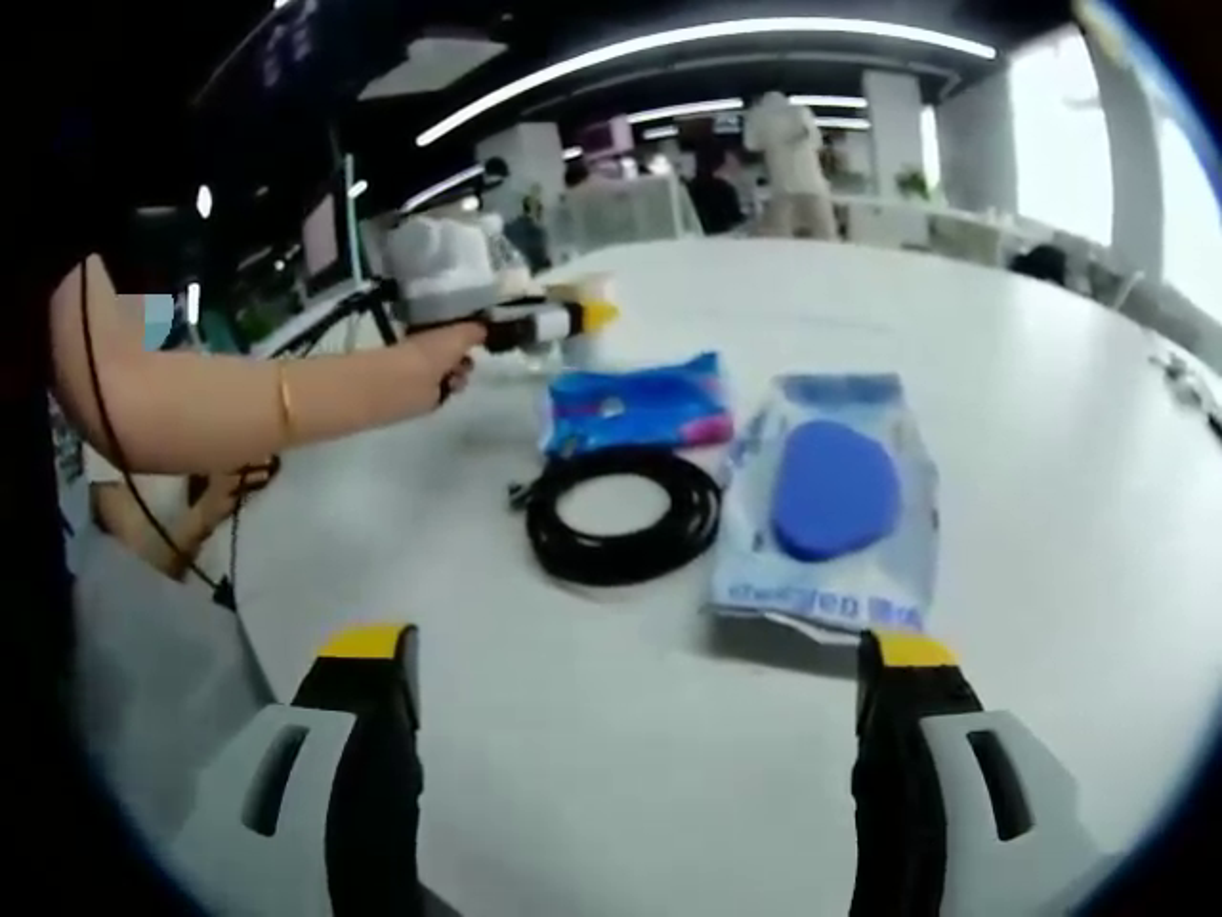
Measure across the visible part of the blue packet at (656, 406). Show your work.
True span ≈ 13.0 cm
Edge pixels: (549, 422), (724, 396)
Span in the image = √((724 − 549)² + (422 − 396)²) = 177 px
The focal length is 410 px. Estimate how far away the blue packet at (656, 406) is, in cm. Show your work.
Distance = focal length × true span ÷ span in the image = 410 × 13.0 ÷ 177 = 30.1 cm
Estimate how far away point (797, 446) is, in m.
0.237
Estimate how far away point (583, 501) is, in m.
0.250
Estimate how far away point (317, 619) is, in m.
0.199
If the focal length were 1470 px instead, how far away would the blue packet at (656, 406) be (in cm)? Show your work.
Distance = focal length × true span ÷ span in the image = 1470 × 13.0 ÷ 177 = 108.0 cm
